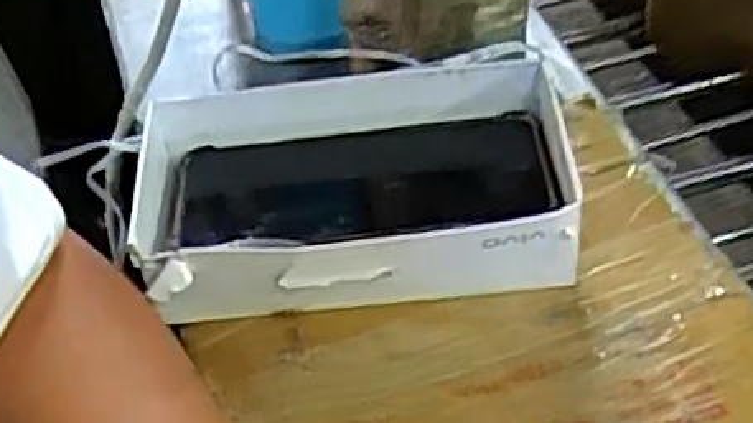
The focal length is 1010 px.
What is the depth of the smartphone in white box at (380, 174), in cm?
44.7
